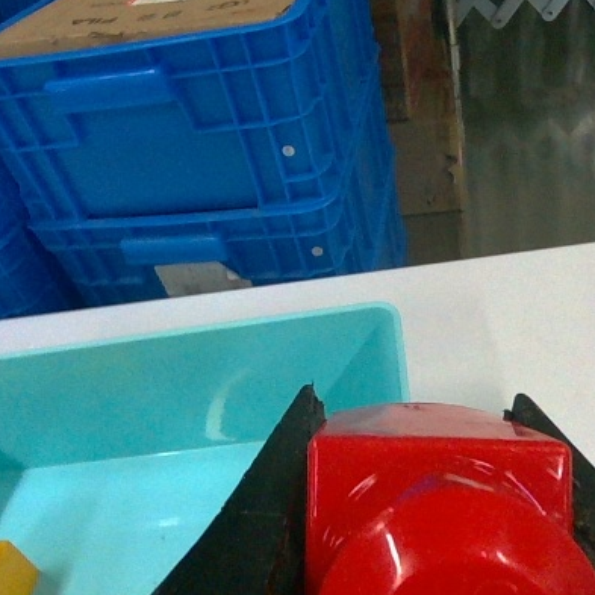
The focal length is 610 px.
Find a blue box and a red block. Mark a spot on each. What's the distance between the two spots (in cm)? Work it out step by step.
Blue box: pixel (97, 454), depth ≈ 41.1 cm
Red block: pixel (441, 510), depth ≈ 6.1 cm
Difference in the image plane ≈ 20.6 cm
Depth difference = 41.1 - 6.1 = 35.0 cm
Total distance = √(difference in the image plane² + depth difference²) = √(20.6² + 35.0²) = 40.6 cm
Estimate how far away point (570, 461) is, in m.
0.076
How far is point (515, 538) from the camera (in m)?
0.060
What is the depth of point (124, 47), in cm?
46.4
